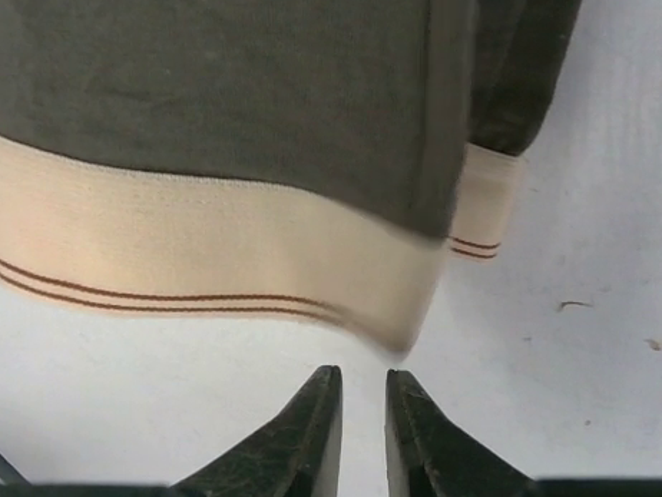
**How far should the end effector advance along its axis to be level with the grey cloth at 274,72? [millimetres] A rough figure will do.**
24 millimetres.

**In the photo, does the grey cloth at 274,72 appear to the left of the hand? True or false?**
True.

